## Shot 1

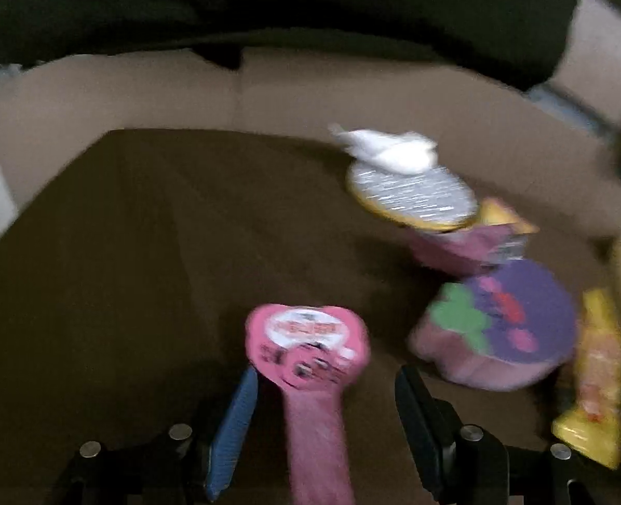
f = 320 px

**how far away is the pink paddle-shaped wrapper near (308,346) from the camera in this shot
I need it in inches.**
About 4.7 inches

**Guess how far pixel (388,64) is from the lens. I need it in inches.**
About 10.0 inches

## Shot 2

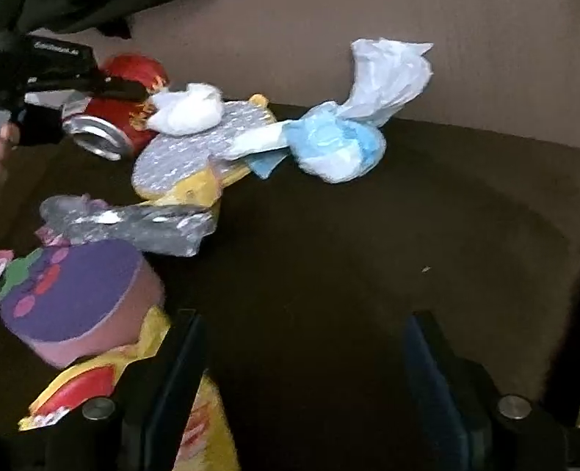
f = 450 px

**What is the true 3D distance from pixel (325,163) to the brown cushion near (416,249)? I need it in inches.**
About 2.7 inches

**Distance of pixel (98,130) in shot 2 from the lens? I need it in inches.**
About 13.0 inches

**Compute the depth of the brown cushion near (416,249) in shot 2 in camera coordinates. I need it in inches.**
About 7.9 inches

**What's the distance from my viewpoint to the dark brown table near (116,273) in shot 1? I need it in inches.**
About 6.3 inches

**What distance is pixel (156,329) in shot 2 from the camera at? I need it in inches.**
About 6.7 inches

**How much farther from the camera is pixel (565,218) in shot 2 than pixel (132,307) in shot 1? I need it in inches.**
1.3 inches

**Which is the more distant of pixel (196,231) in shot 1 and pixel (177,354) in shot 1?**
Pixel (196,231) in shot 1

